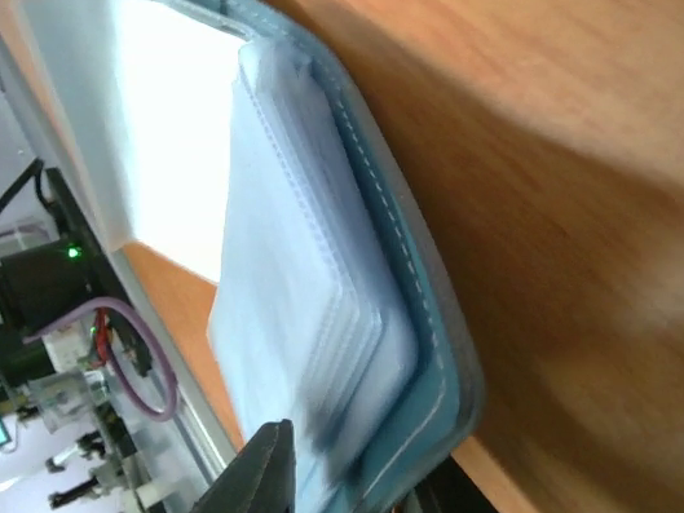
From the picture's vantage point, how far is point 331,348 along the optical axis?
0.280 feet

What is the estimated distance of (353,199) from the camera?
0.083 meters

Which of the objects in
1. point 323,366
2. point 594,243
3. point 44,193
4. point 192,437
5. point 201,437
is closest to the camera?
point 594,243

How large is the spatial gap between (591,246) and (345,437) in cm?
5.2

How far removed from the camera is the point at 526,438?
0.090 metres

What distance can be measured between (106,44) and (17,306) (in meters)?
0.292

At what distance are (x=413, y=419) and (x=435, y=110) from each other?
48 mm

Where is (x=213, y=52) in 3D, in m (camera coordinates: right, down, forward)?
(-0.029, -0.046, 0.115)

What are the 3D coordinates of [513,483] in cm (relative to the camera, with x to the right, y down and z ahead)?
(3.3, 4.4, 9.7)

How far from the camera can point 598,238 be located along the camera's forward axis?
6.6cm

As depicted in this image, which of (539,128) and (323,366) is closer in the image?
(539,128)

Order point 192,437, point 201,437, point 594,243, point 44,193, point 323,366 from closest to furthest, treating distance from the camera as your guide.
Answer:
point 594,243
point 323,366
point 201,437
point 192,437
point 44,193

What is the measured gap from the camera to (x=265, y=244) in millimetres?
108

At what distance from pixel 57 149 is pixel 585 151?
0.444 m

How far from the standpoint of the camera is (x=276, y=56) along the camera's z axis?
88 mm

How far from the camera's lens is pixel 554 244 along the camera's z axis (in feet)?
0.236

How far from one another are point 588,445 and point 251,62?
0.085 m

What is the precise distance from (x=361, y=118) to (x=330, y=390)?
4.8 cm

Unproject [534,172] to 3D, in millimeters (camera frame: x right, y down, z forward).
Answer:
(27, -12, 70)

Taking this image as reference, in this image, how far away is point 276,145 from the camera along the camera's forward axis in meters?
0.085

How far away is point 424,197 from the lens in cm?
9.0

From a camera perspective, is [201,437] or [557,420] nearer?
[557,420]

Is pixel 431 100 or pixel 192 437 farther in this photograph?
pixel 192 437
